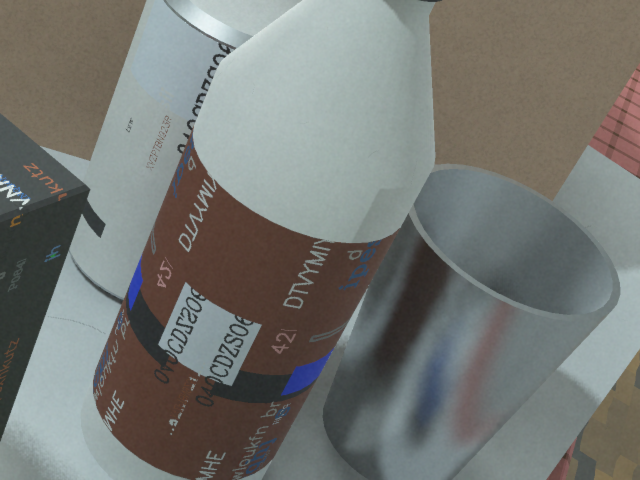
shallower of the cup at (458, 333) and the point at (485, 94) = the cup at (458, 333)
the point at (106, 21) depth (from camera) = 18.6 inches
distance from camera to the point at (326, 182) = 12.1 inches
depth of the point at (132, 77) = 16.0 inches
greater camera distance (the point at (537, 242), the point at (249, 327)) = the point at (537, 242)
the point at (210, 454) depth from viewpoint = 14.4 inches
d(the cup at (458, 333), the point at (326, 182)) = 3.6 inches
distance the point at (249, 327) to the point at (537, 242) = 5.5 inches
